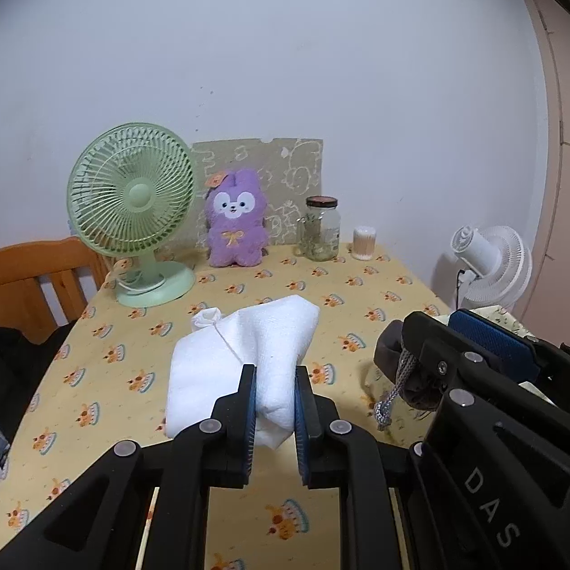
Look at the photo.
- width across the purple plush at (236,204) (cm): 12.4
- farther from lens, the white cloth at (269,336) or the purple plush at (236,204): purple plush
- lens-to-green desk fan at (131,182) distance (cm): 34.1
